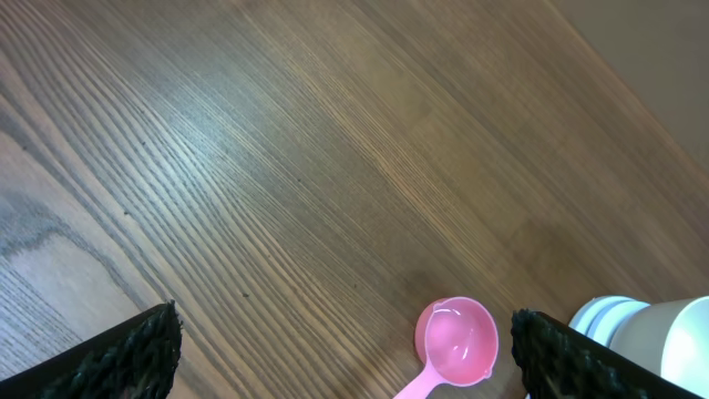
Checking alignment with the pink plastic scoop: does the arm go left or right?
right

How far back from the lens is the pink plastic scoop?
roughly 34.1 centimetres

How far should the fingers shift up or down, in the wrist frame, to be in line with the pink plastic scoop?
down: 18.9 centimetres

